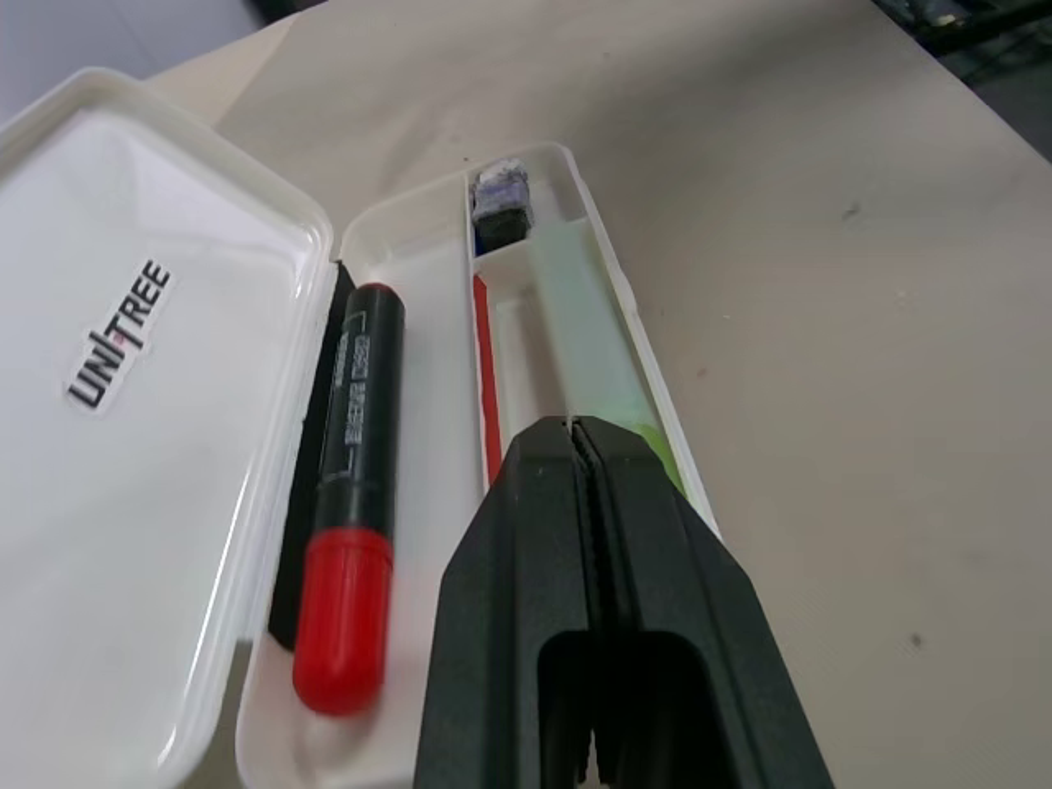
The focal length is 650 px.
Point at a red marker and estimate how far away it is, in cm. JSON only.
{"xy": [341, 640], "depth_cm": 12.5}
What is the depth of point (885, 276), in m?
0.156
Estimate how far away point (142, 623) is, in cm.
12.5
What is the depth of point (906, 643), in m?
0.103
